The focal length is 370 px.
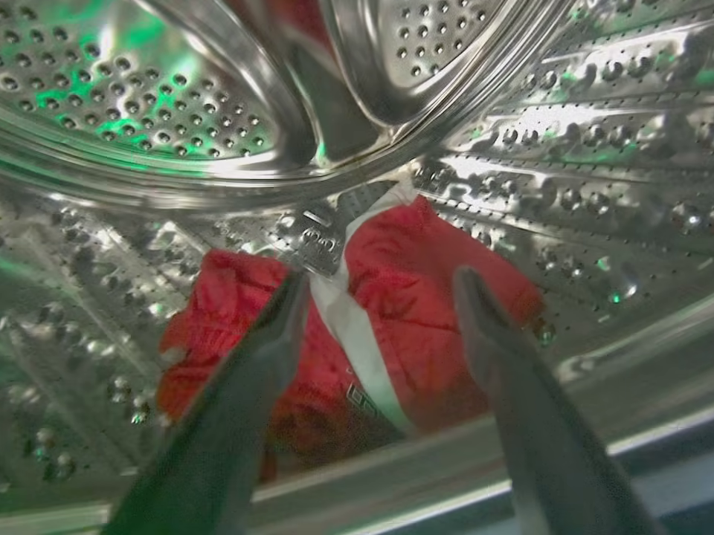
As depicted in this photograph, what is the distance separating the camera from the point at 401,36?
29.3 cm

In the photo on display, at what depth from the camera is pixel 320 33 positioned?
0.28 m

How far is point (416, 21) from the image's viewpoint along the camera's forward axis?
0.935 feet

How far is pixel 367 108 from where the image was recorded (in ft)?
1.09

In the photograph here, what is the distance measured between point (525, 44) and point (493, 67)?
3.1 cm

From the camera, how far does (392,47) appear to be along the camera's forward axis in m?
0.30

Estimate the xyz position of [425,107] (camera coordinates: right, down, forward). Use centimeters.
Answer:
(6.3, -15.1, 33.7)

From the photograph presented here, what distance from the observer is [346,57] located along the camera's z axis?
0.979ft

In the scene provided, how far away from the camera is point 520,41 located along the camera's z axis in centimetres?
29.3

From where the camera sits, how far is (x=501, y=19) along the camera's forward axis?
0.29 meters

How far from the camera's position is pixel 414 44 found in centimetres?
30.0

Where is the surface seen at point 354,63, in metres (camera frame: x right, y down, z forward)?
(-0.003, -0.171, 0.303)

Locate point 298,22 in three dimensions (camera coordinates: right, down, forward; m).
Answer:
(-0.044, -0.184, 0.272)
